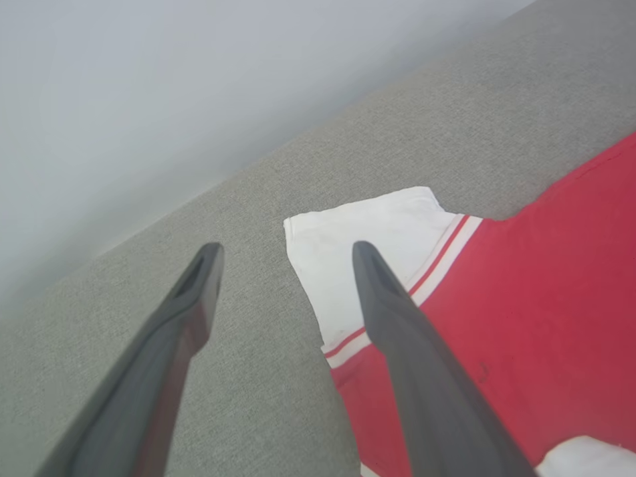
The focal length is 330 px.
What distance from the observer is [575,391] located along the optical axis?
0.220 metres

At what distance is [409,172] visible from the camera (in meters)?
0.327

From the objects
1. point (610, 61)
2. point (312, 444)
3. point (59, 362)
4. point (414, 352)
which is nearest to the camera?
point (414, 352)

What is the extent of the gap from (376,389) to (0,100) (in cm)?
47.2

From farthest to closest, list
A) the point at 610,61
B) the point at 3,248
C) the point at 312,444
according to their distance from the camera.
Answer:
1. the point at 3,248
2. the point at 610,61
3. the point at 312,444

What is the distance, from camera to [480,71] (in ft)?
1.321

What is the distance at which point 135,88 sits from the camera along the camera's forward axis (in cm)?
37.9

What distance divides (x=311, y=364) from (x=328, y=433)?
0.149ft

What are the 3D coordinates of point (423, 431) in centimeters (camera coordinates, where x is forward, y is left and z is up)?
(6.3, -2.0, -3.7)

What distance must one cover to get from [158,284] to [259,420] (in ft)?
0.505

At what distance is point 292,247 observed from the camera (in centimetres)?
29.6

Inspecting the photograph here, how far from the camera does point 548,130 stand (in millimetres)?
333

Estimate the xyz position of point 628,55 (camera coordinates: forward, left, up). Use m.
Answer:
(0.388, -0.382, 0.225)

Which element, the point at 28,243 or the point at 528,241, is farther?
the point at 28,243

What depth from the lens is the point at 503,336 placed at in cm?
24.0

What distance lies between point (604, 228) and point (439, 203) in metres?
0.132

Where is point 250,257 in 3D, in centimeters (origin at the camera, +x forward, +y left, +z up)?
(29.9, 6.2, -1.8)

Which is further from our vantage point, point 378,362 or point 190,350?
point 378,362

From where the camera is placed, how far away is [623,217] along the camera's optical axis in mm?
275

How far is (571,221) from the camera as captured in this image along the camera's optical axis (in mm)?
277

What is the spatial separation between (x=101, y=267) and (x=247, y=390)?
20.6 cm

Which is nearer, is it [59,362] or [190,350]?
[190,350]
